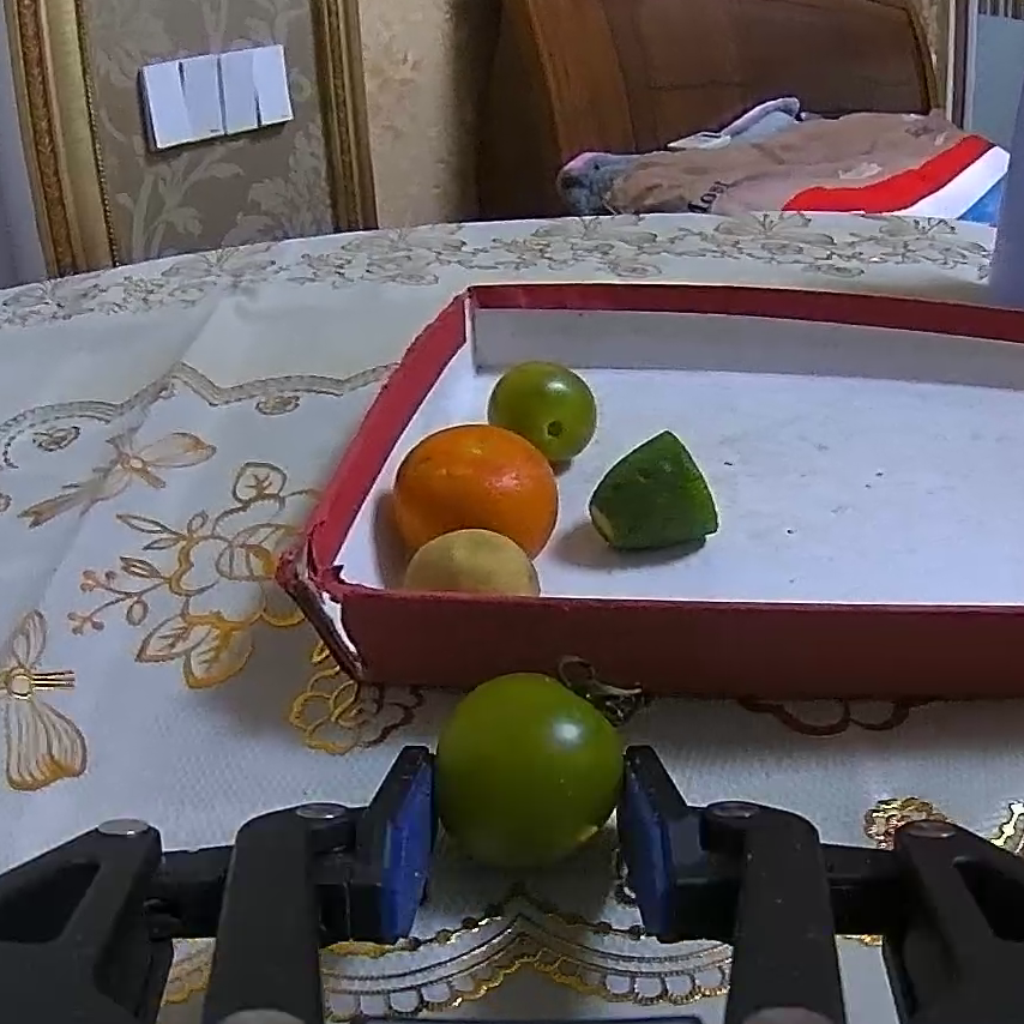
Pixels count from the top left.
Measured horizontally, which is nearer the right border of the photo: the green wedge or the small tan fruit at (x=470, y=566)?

the green wedge

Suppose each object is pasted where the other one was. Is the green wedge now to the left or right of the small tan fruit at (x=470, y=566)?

left

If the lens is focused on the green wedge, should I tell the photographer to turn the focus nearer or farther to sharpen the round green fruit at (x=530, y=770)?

nearer

